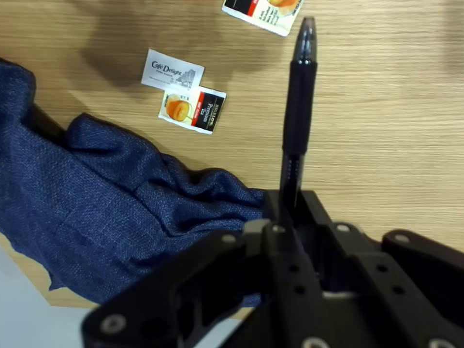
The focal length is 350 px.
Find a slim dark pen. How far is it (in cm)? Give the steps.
Location: (304, 65)
Endpoints: (286, 112), (311, 115)
Apparent size = √((311 − 286)² + (115 − 112)²) = 25 px
Physical size ≈ 1.0 cm
Distance from the camera = focal length × physical size / apparent size = 350 × 1.0 / 25 = 14.0 cm
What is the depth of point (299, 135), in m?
0.148
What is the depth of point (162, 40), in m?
0.341
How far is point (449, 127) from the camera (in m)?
0.382
